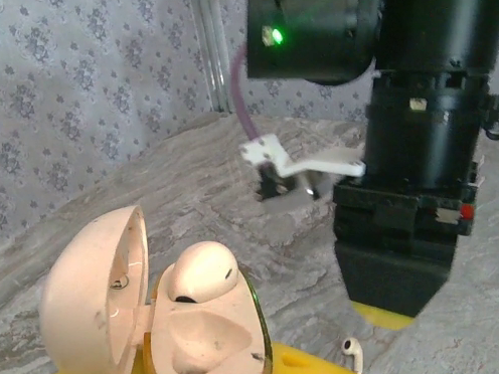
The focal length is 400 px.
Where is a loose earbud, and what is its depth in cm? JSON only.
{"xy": [354, 351], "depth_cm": 31.2}
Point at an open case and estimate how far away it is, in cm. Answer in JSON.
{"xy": [201, 349], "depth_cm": 7.1}
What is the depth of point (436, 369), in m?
0.290
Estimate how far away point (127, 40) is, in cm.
70.4
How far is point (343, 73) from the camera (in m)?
0.203
